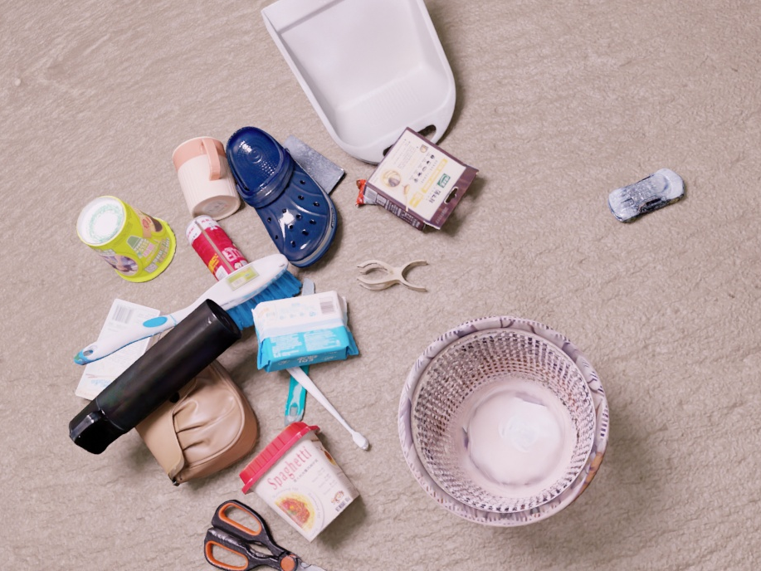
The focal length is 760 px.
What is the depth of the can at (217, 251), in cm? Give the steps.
Edges: (194, 219), (233, 272)
Actual size parallel to the image plane ≈ 10.0 cm
Size in pixels = √((233 − 194)² + (272 − 219)²) = 66 px
Depth = focal length × actual size / size in pixels = 760 × 10.0 / 66 = 115.2 cm
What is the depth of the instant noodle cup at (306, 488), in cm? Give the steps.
Edges: (266, 446), (335, 518)
Actual size parallel to the image plane ≈ 12.9 cm
Size in pixels = √((335 − 266)² + (518 − 446)²) = 100 px
Depth = focal length × actual size / size in pixels = 760 × 12.9 / 100 = 98.0 cm
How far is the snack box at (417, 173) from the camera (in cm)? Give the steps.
Edges: (380, 162), (454, 209)
Actual size parallel to the image plane ≈ 12.7 cm
Size in pixels = √((454 − 380)² + (209 − 162)²) = 88 px
Depth = focal length × actual size / size in pixels = 760 × 12.7 / 88 = 109.7 cm
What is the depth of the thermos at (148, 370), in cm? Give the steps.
Edges: (76, 445), (229, 314)
Actual size parallel to the image plane ≈ 25.9 cm
Size in pixels = √((229 − 76)² + (445 − 314)²) = 201 px
Depth = focal length × actual size / size in pixels = 760 × 25.9 / 201 = 97.9 cm
